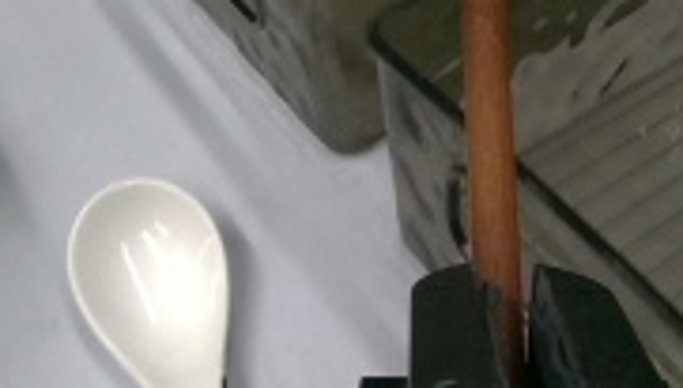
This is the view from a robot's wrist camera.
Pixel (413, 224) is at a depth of 22.8 centimeters.
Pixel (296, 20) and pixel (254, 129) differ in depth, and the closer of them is pixel (296, 20).
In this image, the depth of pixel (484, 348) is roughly 8.0 centimeters.
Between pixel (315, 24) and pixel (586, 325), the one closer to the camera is pixel (586, 325).
